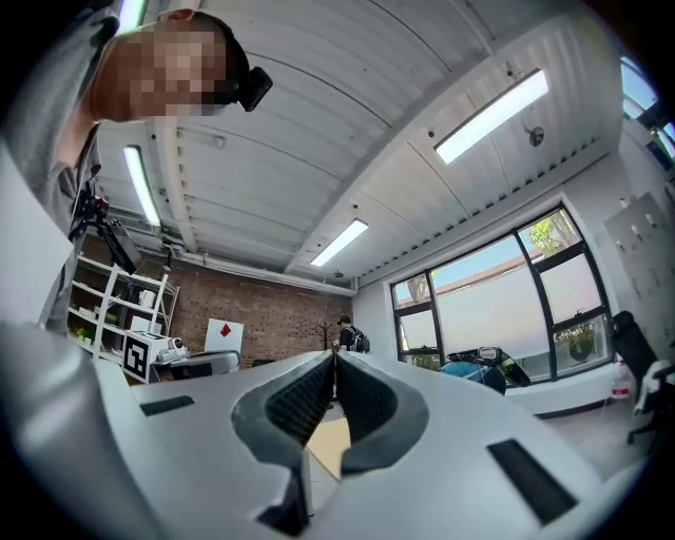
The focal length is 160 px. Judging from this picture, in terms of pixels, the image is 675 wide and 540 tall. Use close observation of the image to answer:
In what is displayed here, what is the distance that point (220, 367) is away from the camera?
201 mm

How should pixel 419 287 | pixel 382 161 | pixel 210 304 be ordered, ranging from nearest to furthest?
pixel 382 161, pixel 210 304, pixel 419 287

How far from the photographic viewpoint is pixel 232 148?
3.877 feet

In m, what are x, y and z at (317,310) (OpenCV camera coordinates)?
(-0.442, 0.881, 3.689)

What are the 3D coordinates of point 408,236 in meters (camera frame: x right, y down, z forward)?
(1.225, -0.622, 2.547)

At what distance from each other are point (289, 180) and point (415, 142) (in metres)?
1.371

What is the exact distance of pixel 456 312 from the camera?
2.372 m

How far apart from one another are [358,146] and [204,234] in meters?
2.845

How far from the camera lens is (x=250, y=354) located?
2581 mm

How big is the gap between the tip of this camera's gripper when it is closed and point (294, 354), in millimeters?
3443

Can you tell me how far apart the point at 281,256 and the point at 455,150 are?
121.91 inches

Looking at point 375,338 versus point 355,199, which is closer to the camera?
point 355,199

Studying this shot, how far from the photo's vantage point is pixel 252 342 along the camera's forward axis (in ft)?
8.824

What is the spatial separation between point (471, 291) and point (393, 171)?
2.300 meters

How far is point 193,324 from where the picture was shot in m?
2.213

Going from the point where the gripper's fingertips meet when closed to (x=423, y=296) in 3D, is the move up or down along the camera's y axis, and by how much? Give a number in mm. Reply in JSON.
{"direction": "down", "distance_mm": 421}

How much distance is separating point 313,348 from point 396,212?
3.077 metres

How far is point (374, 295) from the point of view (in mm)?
3645

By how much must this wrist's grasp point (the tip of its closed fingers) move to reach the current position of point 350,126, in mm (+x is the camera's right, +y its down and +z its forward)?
(129, -1344, 996)

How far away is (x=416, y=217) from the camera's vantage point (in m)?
2.132

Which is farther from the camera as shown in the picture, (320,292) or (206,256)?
(320,292)

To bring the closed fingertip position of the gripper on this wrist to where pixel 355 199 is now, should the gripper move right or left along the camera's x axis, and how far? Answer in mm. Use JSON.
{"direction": "right", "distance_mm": 248}

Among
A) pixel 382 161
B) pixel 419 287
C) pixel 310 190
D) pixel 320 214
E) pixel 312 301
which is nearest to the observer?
pixel 382 161

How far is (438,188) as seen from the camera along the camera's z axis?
162.7 cm

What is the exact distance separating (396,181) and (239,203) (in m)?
1.986

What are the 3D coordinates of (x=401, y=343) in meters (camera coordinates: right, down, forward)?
(1.361, 1.478, 3.078)

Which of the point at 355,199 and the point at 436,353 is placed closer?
the point at 355,199
